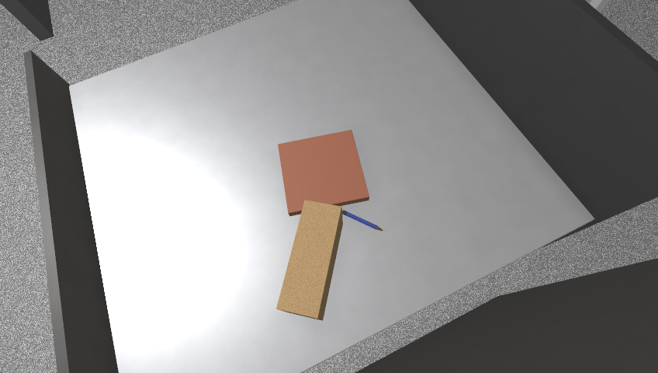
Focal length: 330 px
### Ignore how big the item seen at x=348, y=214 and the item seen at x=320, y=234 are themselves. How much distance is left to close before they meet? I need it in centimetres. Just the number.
2.1

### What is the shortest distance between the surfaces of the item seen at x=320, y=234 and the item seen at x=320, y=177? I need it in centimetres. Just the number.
1.5

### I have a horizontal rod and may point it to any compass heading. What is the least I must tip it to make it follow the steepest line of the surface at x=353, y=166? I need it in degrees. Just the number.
0

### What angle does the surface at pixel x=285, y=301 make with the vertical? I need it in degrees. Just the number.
90

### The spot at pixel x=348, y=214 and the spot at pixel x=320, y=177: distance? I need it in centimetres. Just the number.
11.5

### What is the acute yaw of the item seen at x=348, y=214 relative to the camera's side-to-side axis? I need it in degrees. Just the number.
27

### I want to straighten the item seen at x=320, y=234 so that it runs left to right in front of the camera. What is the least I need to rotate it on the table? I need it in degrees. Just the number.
78

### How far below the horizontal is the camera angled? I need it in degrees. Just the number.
66

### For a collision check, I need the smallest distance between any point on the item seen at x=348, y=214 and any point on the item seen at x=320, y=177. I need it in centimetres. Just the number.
1.3

